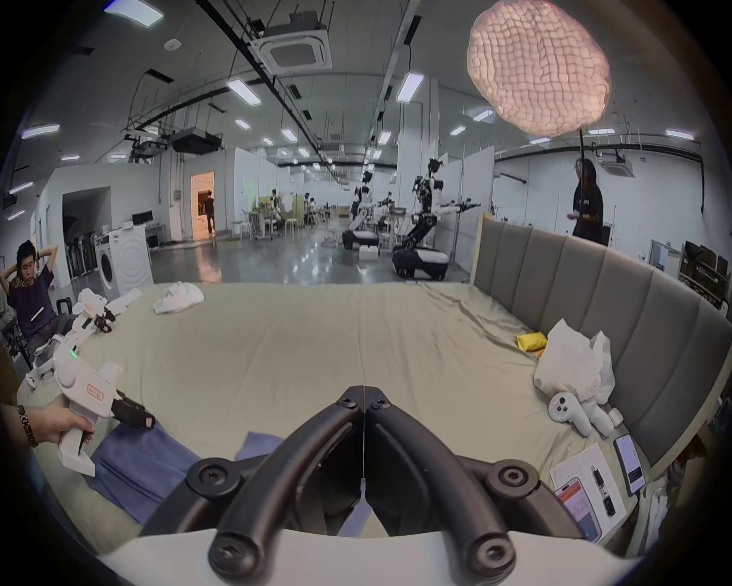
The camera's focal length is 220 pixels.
With pixel x=238, y=319 as zero, what's the depth of pixel x=381, y=266 (feet)? Roughly is fine.
Around 8 ft deeper.
Quick one: depth of pixel x=320, y=274 (feet)? Roughly is fine.
The depth is 9 ft.
I'd like to know how much farther pixel x=378, y=140 is than pixel x=425, y=279 from where the camera is. Give it in feet. Roughly is fine.
Pixel x=378, y=140 is 11 ft farther back.
